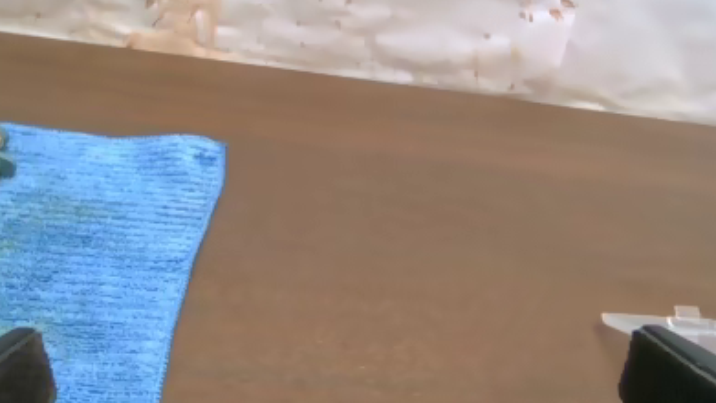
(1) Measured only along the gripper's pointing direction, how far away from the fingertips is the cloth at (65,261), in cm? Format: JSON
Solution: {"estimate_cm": 19.1}
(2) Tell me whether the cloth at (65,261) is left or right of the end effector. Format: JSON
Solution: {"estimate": "left"}
